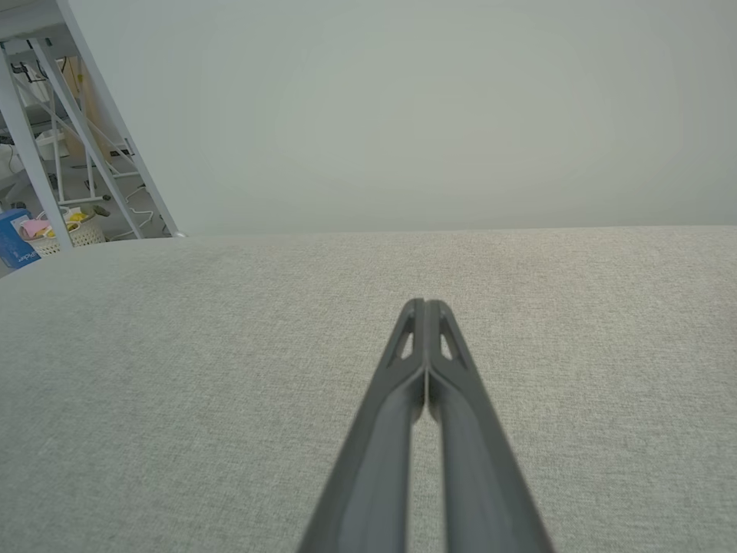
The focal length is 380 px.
Give an estimate of the distance between the spot at 276,84 and the spot at 584,298. (in cm) Format: JSON
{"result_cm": 57.7}

Give an estimate of the distance between the spot at 126,242 and the spot at 696,160. (in cm) Format: JSON
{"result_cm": 85.9}

Give an estimate of the distance between the spot at 19,341 and the spot at 559,417. (in cm) Format: JSON
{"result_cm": 48.7}

